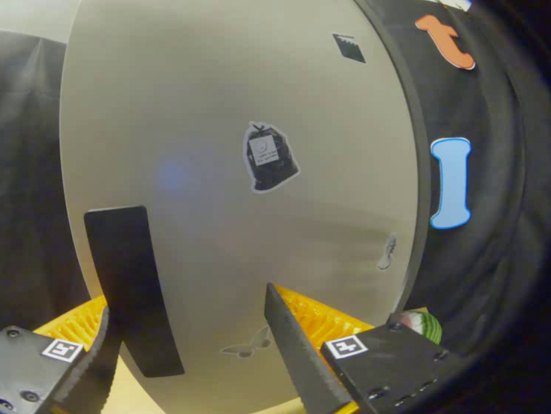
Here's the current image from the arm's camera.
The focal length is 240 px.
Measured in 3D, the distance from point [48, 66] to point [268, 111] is 87.2 cm.
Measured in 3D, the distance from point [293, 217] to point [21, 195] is 72.1 cm.
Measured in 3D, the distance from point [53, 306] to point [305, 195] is 87.3 cm.
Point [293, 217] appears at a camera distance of 16.7 cm.
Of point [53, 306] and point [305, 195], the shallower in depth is point [305, 195].
